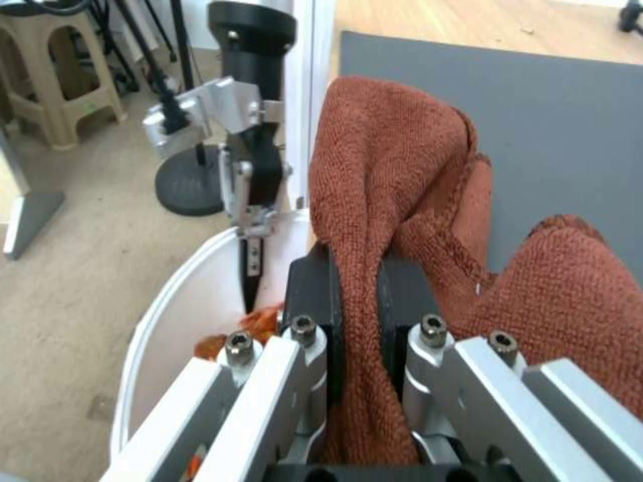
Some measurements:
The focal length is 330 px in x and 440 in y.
[request] Camera-to-pixel column 220, row 23 range?
[reply] About 233 mm
[request] At what distance from the camera does pixel column 528, row 104 appear?
[reply] About 274 mm
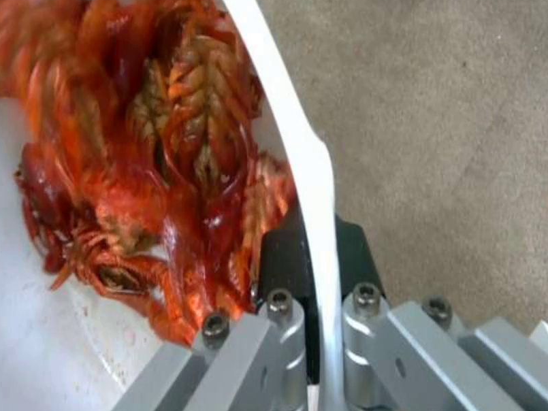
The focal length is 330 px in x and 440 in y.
[request] Camera-to-pixel column 502, row 10 range?
[reply] About 569 mm
[request] At what distance from the camera does pixel column 35, row 408 appear?
[reply] About 194 mm
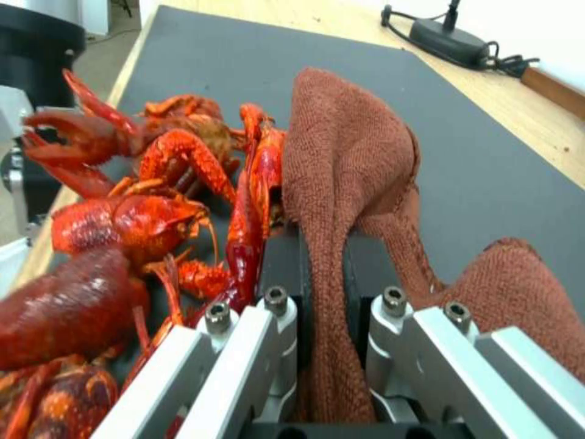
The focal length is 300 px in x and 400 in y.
[request] Camera-to-pixel column 490, row 153 range?
[reply] About 294 mm
[request] At what distance from the camera does pixel column 238, row 354 appear?
[reply] About 68 mm
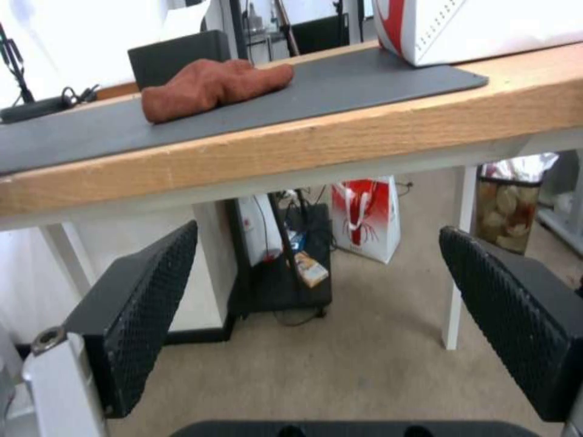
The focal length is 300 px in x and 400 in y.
[request] Camera-to-pixel column 303, row 215 range?
[reply] About 1533 mm
[request] At what distance from the camera does pixel column 23, row 105 appear?
[reply] About 722 mm
